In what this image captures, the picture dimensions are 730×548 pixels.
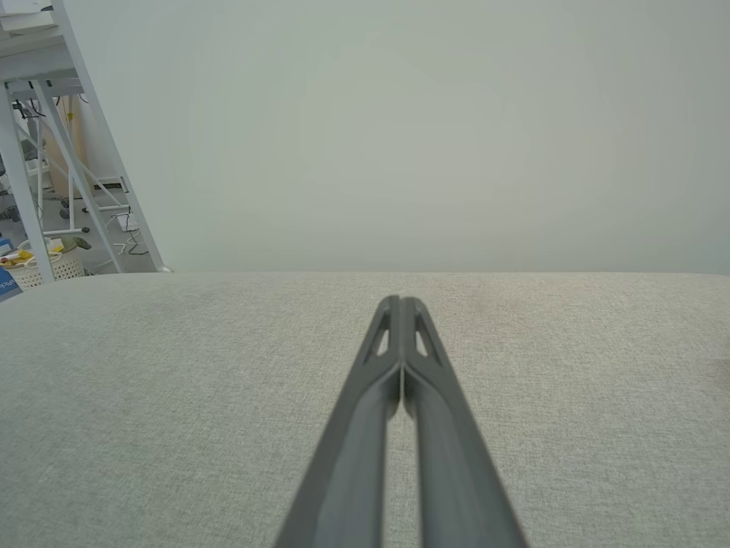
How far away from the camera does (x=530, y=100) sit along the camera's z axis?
53.1 cm

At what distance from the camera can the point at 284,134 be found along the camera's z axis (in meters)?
0.66

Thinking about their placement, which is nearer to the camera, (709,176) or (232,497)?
(232,497)

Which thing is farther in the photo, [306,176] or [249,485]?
[306,176]

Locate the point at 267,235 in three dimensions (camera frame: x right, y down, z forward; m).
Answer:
(-0.201, -0.078, 0.779)

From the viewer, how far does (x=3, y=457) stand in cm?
28.2

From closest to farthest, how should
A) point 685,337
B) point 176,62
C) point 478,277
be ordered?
point 685,337 → point 478,277 → point 176,62

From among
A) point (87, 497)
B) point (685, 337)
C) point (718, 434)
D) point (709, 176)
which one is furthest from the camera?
point (709, 176)

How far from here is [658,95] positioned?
48.2cm

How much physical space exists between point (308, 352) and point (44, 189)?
3.12 metres

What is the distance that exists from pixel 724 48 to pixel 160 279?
82.9 cm

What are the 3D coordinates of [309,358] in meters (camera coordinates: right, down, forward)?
(-0.049, 0.075, 0.332)

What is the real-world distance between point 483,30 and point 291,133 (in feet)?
1.13

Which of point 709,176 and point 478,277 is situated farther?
point 709,176

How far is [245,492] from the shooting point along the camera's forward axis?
9.16 inches

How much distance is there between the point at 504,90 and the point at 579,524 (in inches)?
21.22

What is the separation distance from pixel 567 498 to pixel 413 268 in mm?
535

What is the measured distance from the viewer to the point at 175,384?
32.5 cm

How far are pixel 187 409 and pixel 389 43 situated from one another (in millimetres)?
542

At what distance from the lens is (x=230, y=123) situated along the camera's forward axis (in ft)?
2.24

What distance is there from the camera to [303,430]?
26.6cm

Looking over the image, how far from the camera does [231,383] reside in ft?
1.04

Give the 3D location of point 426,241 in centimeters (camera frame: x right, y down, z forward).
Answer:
(11.3, -5.9, 68.5)
